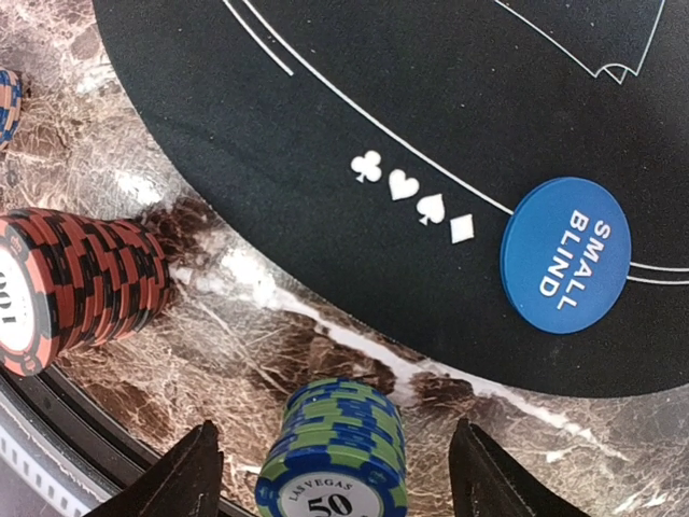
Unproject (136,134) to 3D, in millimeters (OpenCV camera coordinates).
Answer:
(-67, -42, 108)

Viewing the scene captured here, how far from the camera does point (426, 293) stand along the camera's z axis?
106mm

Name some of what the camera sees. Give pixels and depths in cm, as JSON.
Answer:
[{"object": "blue button disc", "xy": [566, 255], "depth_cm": 9.6}, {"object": "black round mat", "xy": [431, 86], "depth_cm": 9.5}]

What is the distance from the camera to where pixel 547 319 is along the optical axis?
10.0 centimetres

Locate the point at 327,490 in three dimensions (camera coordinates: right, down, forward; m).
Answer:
(-0.002, 0.056, 0.078)

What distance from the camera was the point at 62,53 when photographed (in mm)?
104

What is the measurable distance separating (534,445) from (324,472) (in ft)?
0.299

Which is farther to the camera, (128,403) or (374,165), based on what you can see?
(128,403)

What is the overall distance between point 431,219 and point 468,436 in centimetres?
6.0

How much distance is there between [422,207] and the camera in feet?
0.335

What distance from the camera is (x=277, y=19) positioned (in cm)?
9.5

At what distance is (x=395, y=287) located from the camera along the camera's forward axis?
0.107 meters

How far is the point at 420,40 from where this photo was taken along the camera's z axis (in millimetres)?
93

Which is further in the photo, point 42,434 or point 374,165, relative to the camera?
point 42,434

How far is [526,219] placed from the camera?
0.316 ft

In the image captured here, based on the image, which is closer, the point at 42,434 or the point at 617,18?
the point at 617,18

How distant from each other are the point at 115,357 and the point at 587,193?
176 mm

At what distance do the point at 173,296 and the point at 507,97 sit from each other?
12.4cm
